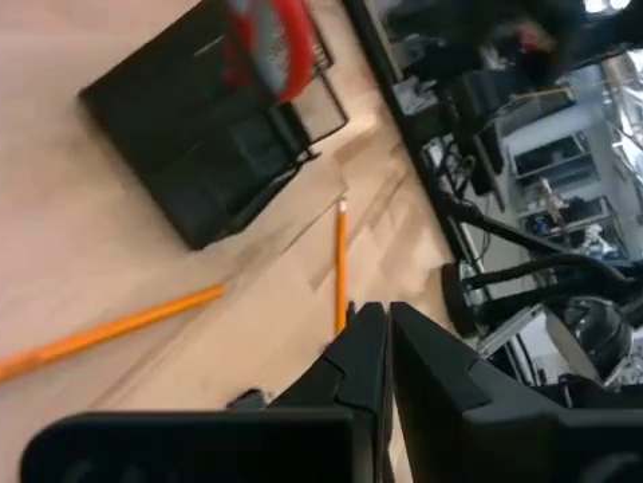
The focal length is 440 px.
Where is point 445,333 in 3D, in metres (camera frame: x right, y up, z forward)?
(0.025, -0.018, 0.084)

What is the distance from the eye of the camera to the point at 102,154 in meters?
0.209

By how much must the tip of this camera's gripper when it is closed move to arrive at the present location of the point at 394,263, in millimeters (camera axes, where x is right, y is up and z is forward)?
(55, -2, 315)

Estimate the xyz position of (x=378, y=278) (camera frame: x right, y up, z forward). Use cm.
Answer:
(5.1, -3.3, 38.6)

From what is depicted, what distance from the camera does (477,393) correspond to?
60 mm

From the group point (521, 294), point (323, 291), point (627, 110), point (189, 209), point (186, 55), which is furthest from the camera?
point (627, 110)

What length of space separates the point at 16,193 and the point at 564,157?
157.47 inches

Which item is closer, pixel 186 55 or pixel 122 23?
pixel 186 55

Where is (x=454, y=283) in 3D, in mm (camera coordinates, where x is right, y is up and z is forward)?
(172, -54, 548)

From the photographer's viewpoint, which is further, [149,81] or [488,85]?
[488,85]

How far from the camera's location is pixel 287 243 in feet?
0.978

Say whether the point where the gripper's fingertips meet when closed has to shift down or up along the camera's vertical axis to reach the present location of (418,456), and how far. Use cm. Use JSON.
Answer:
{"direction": "down", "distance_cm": 1.9}

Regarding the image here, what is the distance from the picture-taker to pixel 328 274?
327 mm

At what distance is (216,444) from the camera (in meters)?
0.035

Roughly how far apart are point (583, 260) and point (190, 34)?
0.599 m

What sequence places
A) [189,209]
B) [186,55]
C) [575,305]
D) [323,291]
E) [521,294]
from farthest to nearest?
[521,294]
[575,305]
[323,291]
[189,209]
[186,55]

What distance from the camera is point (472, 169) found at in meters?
0.691

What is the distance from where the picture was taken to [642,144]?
3409 millimetres

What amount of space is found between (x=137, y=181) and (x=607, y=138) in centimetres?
399.5

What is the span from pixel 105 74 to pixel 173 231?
0.080 metres

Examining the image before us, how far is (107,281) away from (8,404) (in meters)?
0.057

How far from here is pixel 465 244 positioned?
62.6 centimetres

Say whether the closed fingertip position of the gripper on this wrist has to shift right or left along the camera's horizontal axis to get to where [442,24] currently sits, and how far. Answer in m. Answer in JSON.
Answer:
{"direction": "right", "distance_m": 0.080}

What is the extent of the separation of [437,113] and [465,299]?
28.1 centimetres

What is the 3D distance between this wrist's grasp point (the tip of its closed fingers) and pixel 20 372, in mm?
137

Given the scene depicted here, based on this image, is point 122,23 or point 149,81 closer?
point 149,81

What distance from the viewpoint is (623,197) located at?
10.682 feet
